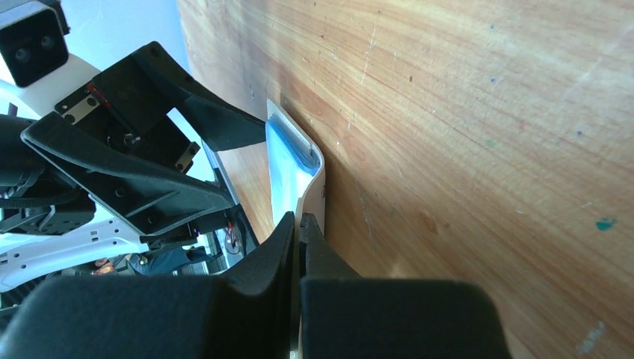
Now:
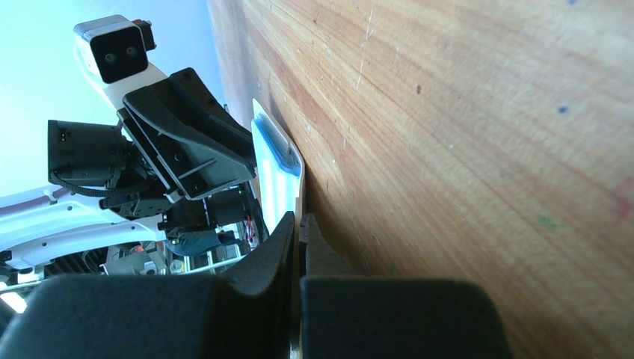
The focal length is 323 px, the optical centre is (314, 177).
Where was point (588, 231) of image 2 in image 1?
[509, 141]
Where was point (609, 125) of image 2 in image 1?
[512, 85]
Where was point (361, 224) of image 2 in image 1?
[364, 187]
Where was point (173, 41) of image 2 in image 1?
hidden
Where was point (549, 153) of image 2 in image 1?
[488, 104]
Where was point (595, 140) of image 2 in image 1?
[507, 93]
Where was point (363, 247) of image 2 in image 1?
[366, 205]
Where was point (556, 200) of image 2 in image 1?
[493, 128]
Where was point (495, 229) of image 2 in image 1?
[463, 156]
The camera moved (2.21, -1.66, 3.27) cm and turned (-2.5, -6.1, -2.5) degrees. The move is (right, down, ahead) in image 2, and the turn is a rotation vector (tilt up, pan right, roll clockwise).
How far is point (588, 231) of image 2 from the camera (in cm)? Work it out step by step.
In image 1: (509, 141)
Lens distortion: small
Corrected for the turn = (509, 141) rotated by (2.5, 6.1, 2.5) degrees = (563, 133)
Disparity in y = 133 - 231 = -98 px
Pixels from centre = 133 - 177 = -44 px
Depth = (focal length × move down - pixels from centre × move ahead) / disparity = (323 × (-1.66) - (-44) × 3.27) / (-98) = (-536.18 - (-143.88)) / (-98) = -392.3 / (-98) = 4.0 cm
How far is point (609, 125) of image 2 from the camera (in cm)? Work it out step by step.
In image 1: (512, 85)
Lens distortion: small
Corrected for the turn = (512, 85) rotated by (2.5, 6.1, 2.5) degrees = (571, 72)
Disparity in y = 72 - 125 = -53 px
Pixels from centre = 72 - 177 = -105 px
Depth = (focal length × move down - pixels from centre × move ahead) / disparity = (323 × (-1.66) - (-105) × 3.27) / (-53) = (-536.18 - (-343.35)) / (-53) = -192.83 / (-53) = 3.6 cm
